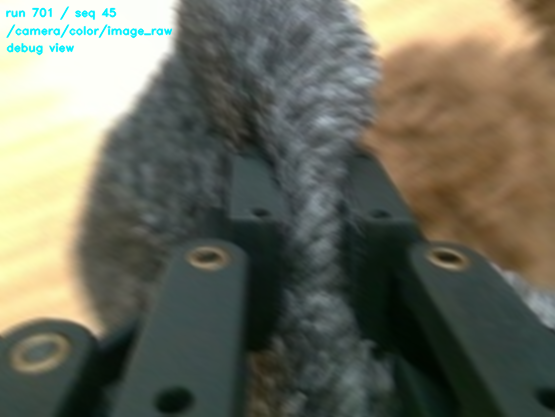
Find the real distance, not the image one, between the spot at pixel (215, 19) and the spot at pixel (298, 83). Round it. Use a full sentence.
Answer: Going straight from the spot at pixel (215, 19) to the spot at pixel (298, 83) covers 3 cm.
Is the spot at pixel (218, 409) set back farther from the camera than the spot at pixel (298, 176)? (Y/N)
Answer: N.
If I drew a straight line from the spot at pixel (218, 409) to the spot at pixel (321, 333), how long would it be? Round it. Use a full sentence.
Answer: Taking depth into account, the spot at pixel (218, 409) and the spot at pixel (321, 333) are 4 cm apart.
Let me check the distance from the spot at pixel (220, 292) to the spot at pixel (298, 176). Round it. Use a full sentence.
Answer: As the crow flies, the spot at pixel (220, 292) to the spot at pixel (298, 176) is 4 cm.
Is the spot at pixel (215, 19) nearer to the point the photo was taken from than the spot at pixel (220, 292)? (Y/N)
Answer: N.
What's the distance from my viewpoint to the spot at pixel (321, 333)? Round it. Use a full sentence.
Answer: The spot at pixel (321, 333) sits 8 cm from the camera.
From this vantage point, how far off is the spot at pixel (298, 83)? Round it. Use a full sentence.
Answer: The depth at the spot at pixel (298, 83) is 10 cm.
